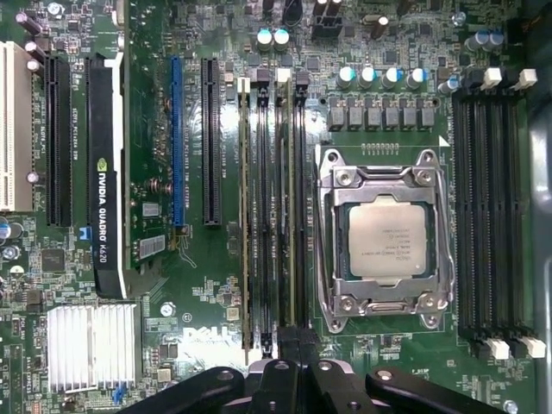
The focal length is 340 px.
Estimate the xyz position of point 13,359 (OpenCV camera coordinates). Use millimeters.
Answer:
(-140, 79, 182)

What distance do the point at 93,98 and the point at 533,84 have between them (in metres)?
0.233

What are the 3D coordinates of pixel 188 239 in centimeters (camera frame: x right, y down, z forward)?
(-4.7, 1.5, 18.9)

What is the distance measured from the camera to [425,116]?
19.1cm

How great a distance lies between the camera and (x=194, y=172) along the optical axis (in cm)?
18.9

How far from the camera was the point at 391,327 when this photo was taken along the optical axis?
19.4cm

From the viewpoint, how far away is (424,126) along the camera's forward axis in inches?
7.57

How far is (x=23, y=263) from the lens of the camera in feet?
0.600

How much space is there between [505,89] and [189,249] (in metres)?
0.196

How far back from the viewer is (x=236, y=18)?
0.631ft

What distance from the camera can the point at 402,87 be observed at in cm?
19.7

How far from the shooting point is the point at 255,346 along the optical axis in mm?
187

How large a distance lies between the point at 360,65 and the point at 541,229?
0.462 ft

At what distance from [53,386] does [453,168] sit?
0.251 m

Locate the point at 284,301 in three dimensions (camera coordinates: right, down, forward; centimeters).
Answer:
(0.5, 4.9, 18.8)

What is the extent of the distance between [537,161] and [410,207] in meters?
0.085

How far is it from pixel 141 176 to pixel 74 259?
88mm

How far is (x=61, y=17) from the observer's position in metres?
0.186
